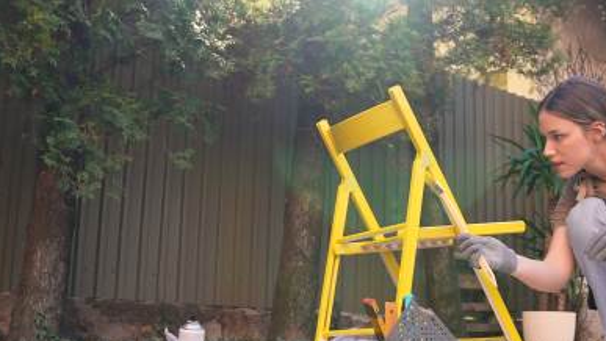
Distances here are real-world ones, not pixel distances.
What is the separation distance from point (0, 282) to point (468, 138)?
3458mm

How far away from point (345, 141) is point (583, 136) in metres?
1.07

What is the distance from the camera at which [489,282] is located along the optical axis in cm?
292

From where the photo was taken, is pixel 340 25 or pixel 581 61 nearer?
pixel 340 25

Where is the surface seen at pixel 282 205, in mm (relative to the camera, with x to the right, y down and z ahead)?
(-122, 217, 5436)

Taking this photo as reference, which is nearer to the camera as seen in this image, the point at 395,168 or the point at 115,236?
the point at 115,236

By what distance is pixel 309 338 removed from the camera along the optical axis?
4.83 metres

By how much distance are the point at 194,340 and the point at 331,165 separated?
2.65 m

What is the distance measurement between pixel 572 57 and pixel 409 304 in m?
4.60

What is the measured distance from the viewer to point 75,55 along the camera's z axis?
4281 millimetres

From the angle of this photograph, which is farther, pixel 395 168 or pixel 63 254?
pixel 395 168

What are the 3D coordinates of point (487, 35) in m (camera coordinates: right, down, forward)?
(1.09, -0.80, 5.13)

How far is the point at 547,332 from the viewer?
513 centimetres

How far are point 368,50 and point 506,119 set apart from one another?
258cm

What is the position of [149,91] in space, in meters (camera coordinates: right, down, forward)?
(-0.83, -0.43, 4.92)

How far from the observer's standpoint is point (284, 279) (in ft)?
16.3

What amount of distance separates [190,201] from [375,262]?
1392 mm

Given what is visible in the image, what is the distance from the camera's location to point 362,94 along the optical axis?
5.04 meters

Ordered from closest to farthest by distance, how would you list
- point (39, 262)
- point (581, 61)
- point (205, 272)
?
point (39, 262)
point (205, 272)
point (581, 61)

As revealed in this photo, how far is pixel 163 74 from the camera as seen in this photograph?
4.81 meters

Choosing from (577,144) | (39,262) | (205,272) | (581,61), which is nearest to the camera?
(577,144)

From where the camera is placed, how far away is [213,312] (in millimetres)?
5057

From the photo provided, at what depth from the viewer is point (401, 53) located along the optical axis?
4669 mm
